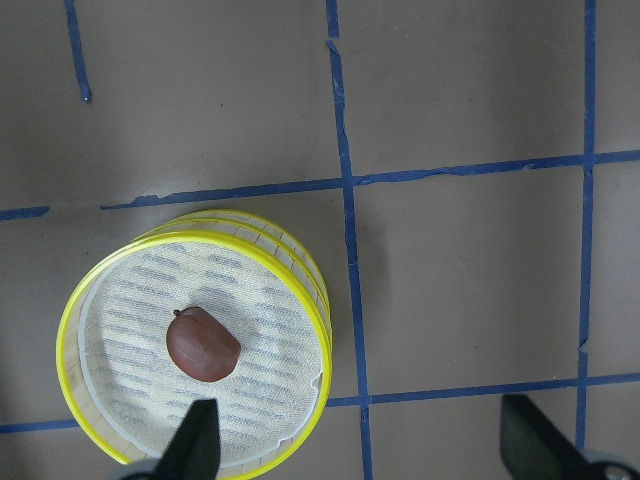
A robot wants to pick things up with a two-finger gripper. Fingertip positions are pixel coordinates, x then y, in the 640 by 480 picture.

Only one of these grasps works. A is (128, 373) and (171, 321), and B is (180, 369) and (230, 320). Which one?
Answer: B

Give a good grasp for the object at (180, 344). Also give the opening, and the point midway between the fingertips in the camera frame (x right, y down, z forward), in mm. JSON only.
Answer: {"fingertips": [[175, 371], [234, 316]], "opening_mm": 73, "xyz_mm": [-100, 88, 394]}

